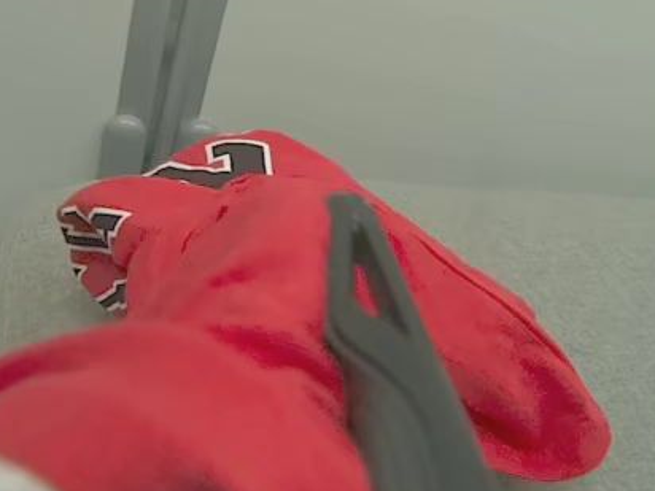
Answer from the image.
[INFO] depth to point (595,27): 805 millimeters.
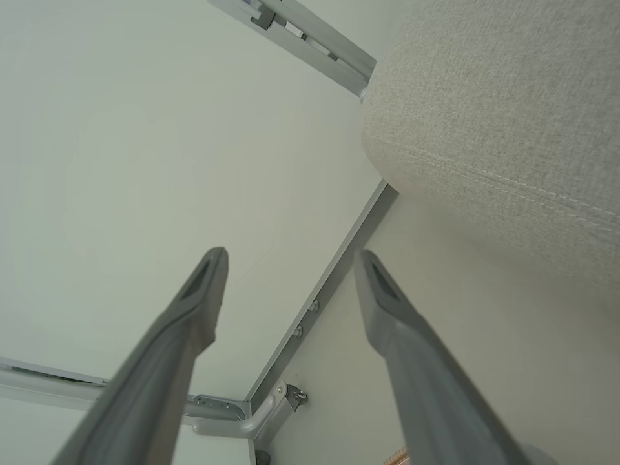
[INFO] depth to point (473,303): 569 millimeters.
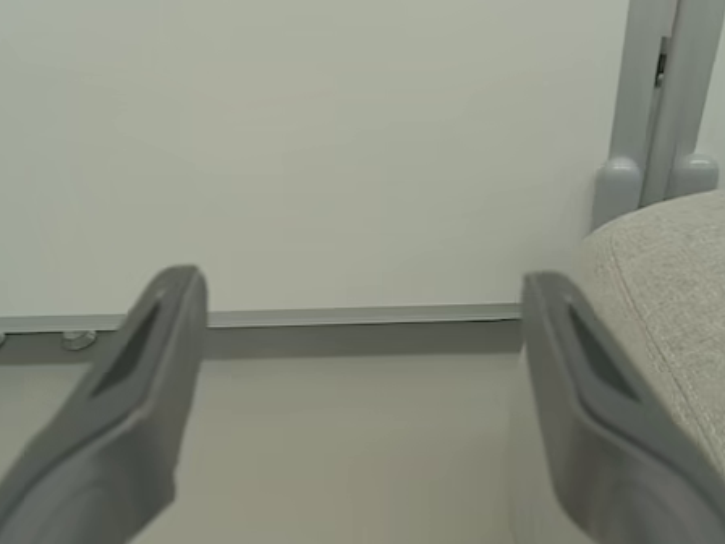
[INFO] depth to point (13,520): 72 millimeters.
